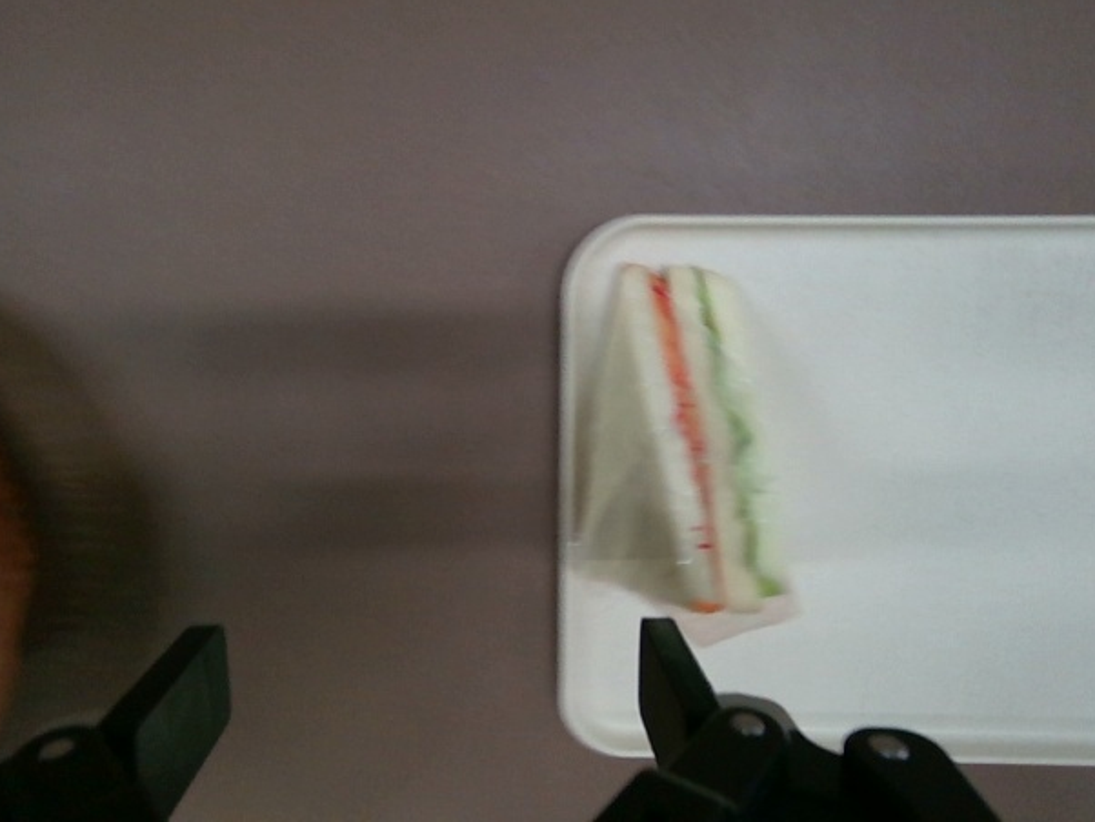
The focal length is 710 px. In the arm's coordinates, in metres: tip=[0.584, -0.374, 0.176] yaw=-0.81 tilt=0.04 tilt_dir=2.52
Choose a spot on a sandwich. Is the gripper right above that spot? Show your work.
Sandwich: at (675, 530)
Where the gripper would land: (517, 440)
Error right in the image ~ 0.075 m
Error up in the image ~ -0.042 m
Image right, in the arm's axes = (cos(yaw), sin(yaw)) = (cos(-0.81), sin(-0.81)) = (0.689, -0.724)
Image up, in the arm's axes = (-sin(yaw), cos(yaw)) = (0.724, 0.689)
Move = error right * image right + error up * image up = 0.075 * (0.689, -0.724) + (-0.042) * (0.724, 0.689) = (0.021, -0.083) m
New position = tip + move = (0.584, -0.374) + (0.021, -0.083) = (0.605, -0.457) m
Distance to move = sqrt(0.021**2 + (-0.083)**2) = 0.086 m
Lined up (within 0.02 m)? 0.086 >= 0.02, so no
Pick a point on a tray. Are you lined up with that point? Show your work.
Tray: at (930, 366)
Where the gripper would land: (517, 440)
Error right in the image ~ 0.189 m
Error up in the image ~ 0.034 m
Image right, in the arm's axes = (cos(yaw), sin(yaw)) = (cos(-0.81), sin(-0.81)) = (0.689, -0.724)
Image up, in the arm's axes = (-sin(yaw), cos(yaw)) = (0.724, 0.689)
Move = error right * image right + error up * image up = 0.189 * (0.689, -0.724) + 0.034 * (0.724, 0.689) = (0.155, -0.113) m
New position = tip + move = (0.584, -0.374) + (0.155, -0.113) = (0.739, -0.487) m
Distance to move = sqrt(0.155**2 + (-0.113)**2) = 0.192 m
Lined up (within 0.02 m)? 0.192 >= 0.02, so no
